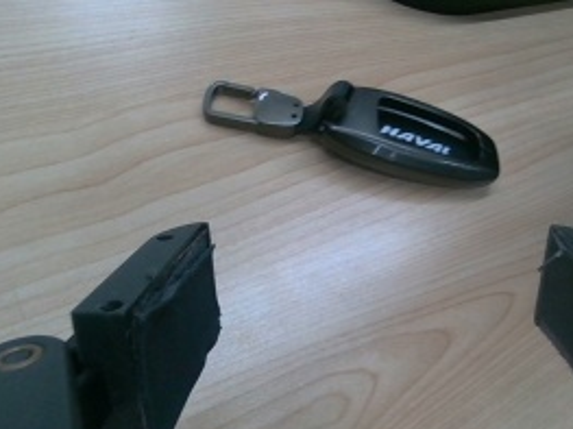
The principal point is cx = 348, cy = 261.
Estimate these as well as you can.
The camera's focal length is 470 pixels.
Question: Tell me the coordinates of the car key fob in the camera's frame of reference, where the axes are x right, y down, z forward, in cm.
Answer: [2.1, -5.7, 21.3]

Question: Estimate the camera-relative 3D coordinates of the metal clip. Units: cm. Axes: x right, y down, z forward.
Answer: [-3.1, -6.2, 20.3]

